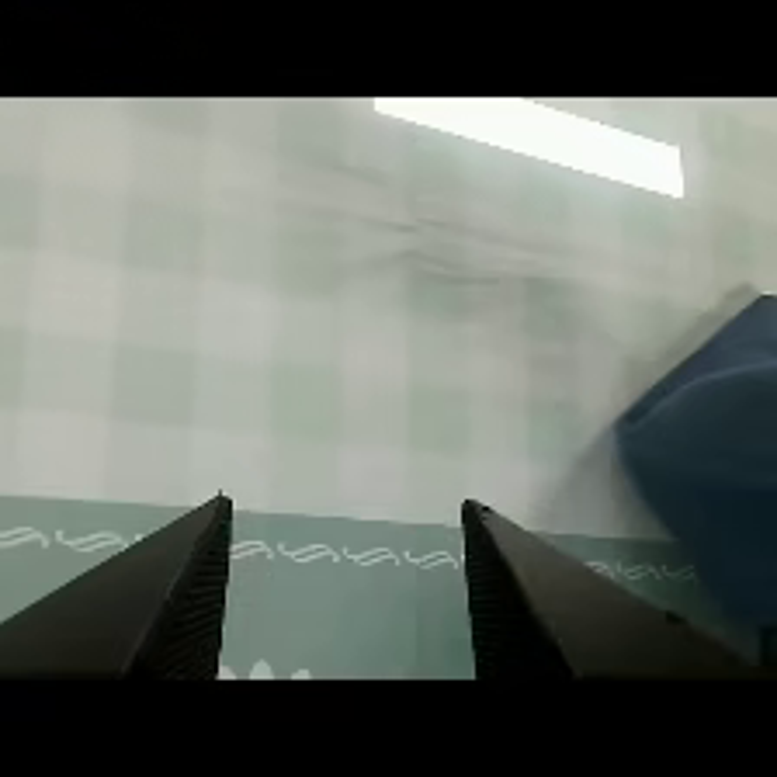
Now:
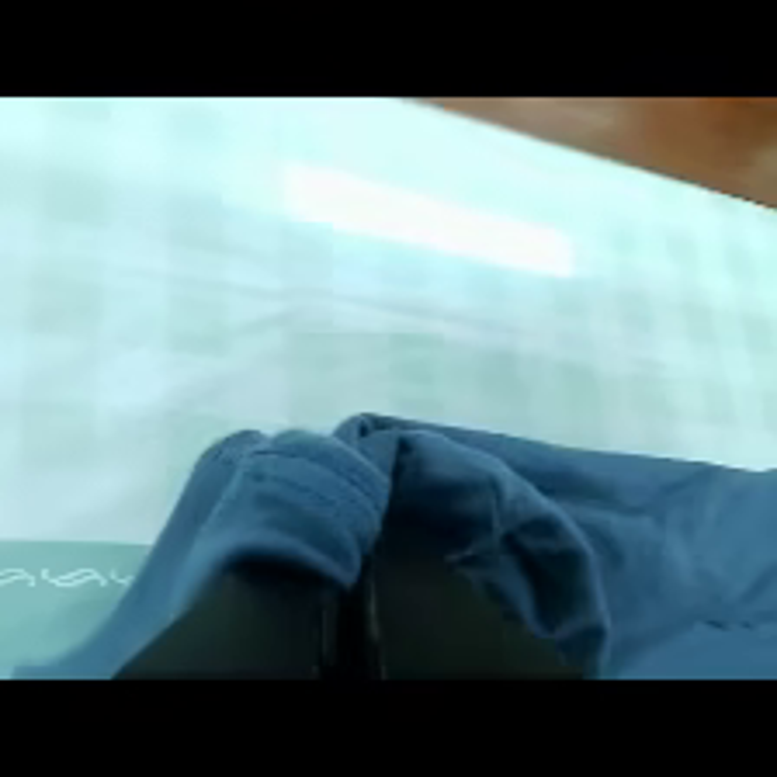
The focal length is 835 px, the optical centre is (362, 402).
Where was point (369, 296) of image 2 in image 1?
[508, 224]
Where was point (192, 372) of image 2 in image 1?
[304, 308]
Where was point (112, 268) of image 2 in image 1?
[218, 179]
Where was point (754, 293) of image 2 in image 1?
out of view
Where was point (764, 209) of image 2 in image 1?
out of view
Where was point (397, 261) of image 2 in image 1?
[542, 183]
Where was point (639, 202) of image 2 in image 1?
out of view
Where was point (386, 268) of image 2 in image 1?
[529, 191]
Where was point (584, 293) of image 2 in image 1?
[754, 229]
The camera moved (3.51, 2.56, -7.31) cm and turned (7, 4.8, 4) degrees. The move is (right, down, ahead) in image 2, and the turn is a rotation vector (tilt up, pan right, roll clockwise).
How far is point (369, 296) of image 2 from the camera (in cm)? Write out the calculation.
Match in image 1: (508, 224)
Lens distortion: small
Without the rotation = (508, 224) rotated by (-7, -4.8, -4) degrees = (426, 323)
Disparity in x = 426 − 369 = 57 px
Pixels from centre = 426 − 362 = 64 px
Depth = (focal length × move right − pixels from centre × move ahead) ÷ disparity = (835 × 3.51 − 64 × (-7.31)) ÷ 57 = (2930.85 − (-467.84)) ÷ 57 = 3398.69 ÷ 57 = 59.6 cm
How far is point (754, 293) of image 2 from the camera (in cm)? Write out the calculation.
Match in image 1: out of view, so can't triangulate
Depth by eye ≈ 80.6 cm
